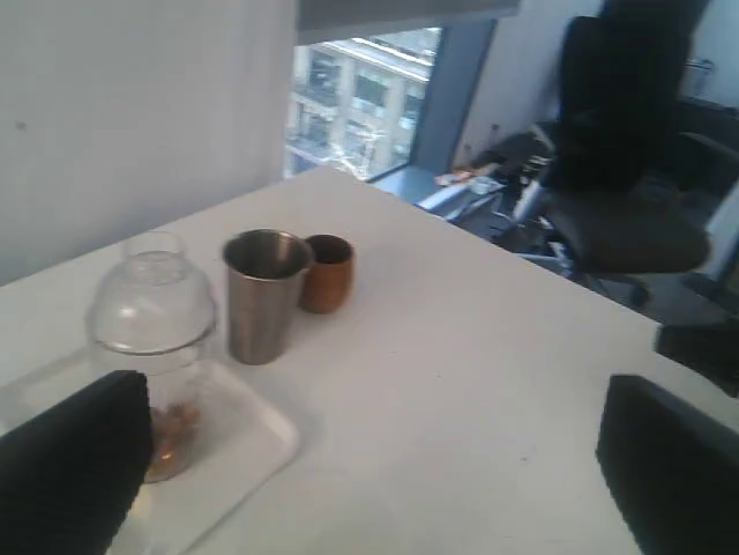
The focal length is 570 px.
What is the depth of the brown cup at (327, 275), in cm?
70.2
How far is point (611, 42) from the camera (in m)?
1.877
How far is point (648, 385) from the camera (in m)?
0.111
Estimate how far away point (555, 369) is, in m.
0.682
